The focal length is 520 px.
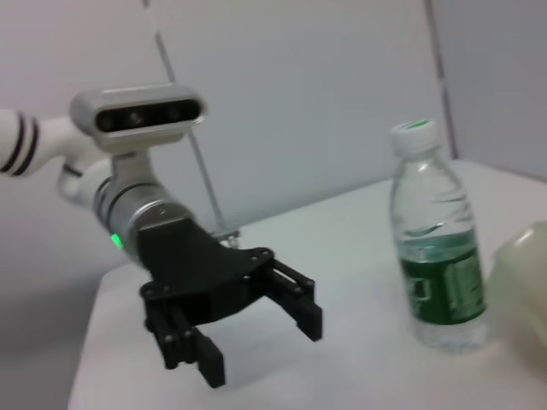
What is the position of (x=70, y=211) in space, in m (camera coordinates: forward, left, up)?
(0.772, 0.309, -0.008)

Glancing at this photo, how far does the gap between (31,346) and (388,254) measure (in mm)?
588

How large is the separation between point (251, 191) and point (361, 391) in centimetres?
47.4

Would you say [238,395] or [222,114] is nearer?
[238,395]

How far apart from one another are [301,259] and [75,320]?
0.411 metres

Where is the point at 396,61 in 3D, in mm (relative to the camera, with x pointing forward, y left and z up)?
(795, -179, 221)

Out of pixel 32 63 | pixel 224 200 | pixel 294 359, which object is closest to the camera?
pixel 294 359

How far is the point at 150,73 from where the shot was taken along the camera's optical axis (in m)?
0.736

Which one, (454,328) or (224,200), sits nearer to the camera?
(454,328)

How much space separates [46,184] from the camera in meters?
0.753

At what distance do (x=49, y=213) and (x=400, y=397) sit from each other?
595mm

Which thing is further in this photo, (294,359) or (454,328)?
(294,359)

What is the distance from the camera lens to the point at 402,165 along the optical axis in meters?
0.372

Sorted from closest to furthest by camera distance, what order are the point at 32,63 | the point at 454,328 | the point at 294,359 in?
1. the point at 454,328
2. the point at 294,359
3. the point at 32,63

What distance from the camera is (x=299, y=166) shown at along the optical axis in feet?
2.679

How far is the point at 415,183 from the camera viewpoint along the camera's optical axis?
0.366 metres

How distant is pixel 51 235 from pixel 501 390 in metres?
0.652

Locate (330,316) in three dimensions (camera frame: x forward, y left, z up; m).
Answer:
(0.493, -0.049, -0.105)

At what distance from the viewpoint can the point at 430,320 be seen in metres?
0.388

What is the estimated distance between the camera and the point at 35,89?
28.13 inches

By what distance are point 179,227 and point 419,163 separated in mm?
171

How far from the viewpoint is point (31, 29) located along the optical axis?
2.270 feet

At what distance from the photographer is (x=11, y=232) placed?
2.508ft
